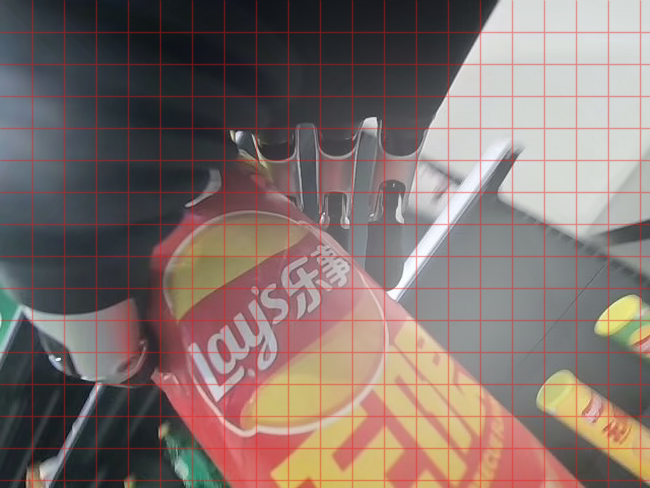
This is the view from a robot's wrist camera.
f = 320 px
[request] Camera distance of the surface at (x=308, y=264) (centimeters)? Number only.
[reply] 8.5
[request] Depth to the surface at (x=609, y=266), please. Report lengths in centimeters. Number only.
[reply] 56.4
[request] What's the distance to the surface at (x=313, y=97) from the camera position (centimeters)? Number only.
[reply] 6.6
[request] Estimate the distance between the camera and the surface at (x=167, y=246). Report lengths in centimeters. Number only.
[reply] 8.7
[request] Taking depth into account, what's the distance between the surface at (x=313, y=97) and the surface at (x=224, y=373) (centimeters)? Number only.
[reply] 6.3
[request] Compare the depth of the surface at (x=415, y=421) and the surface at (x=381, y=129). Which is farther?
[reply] surface at (x=381, y=129)
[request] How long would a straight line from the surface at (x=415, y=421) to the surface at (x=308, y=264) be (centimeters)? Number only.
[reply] 4.4
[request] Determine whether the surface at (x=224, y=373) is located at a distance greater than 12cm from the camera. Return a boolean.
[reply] false
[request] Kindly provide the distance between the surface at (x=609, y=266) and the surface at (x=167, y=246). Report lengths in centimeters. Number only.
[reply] 73.9
